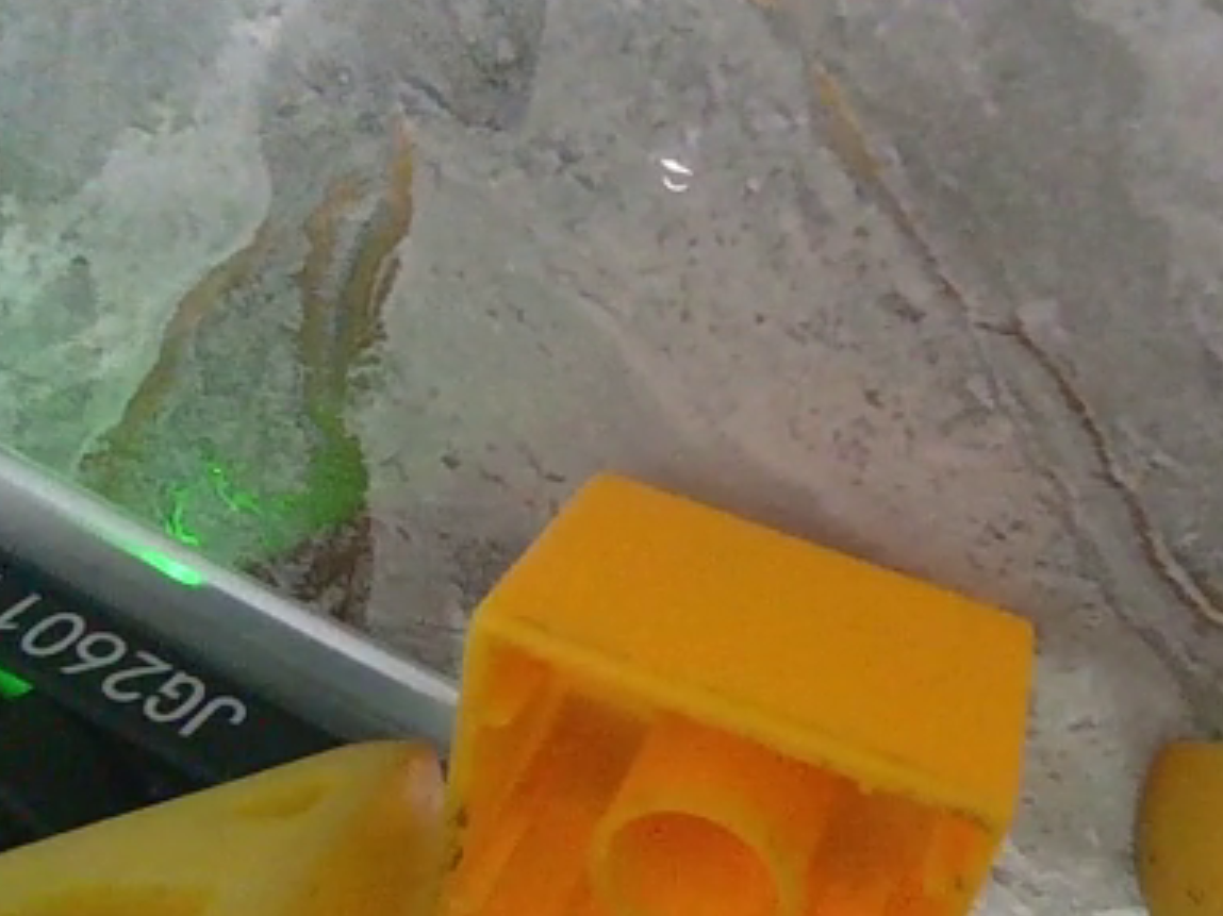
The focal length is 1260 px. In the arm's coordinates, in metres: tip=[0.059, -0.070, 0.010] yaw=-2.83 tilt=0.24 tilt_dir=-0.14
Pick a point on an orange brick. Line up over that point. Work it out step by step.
Orange brick: pixel (742, 796)
Going straight down, the gripper lands at: (802, 808)
Gap right in the image ≈ -0.001 m
Gap up in the image ≈ 0.012 m
Image right, in the arm's axes = (cos(yaw), sin(yaw)) = (cos(-2.83), sin(-2.83)) = (-0.952, -0.307)
Image up, in the arm's axes = (-sin(yaw), cos(yaw)) = (0.307, -0.952)
Move = gap right * image right + gap up * image up = -0.001 * (-0.952, -0.307) + 0.012 * (0.307, -0.952) = (0.005, -0.011) m
New position = tip + move = (0.059, -0.070) + (0.005, -0.011) = (0.064, -0.081) m
Distance to move = sqrt(0.005^2 + (-0.011)^2) = 0.012 m
Lined up before moving (within 0.02 m)? 0.012 < 0.02, so yes
